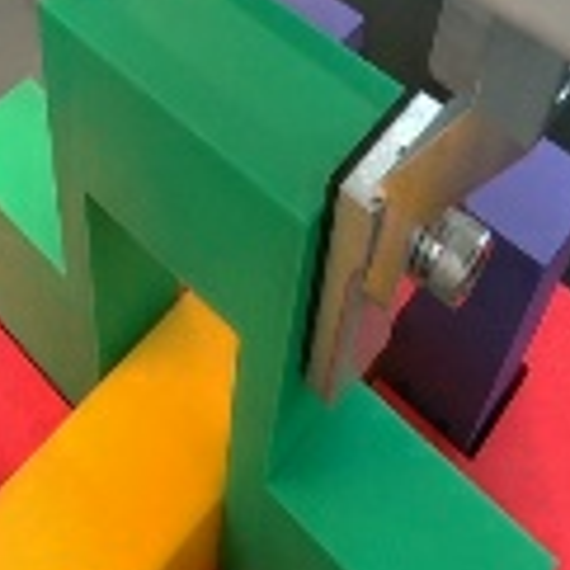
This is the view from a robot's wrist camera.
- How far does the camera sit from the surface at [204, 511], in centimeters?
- About 15.8 cm
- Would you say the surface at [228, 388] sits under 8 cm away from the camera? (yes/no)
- No
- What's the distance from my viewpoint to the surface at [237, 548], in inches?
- About 6.6 in
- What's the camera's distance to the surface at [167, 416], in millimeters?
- About 169 mm
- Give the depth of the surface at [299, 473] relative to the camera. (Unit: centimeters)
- About 15.2 cm
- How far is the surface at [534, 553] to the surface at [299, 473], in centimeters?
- About 4.8 cm
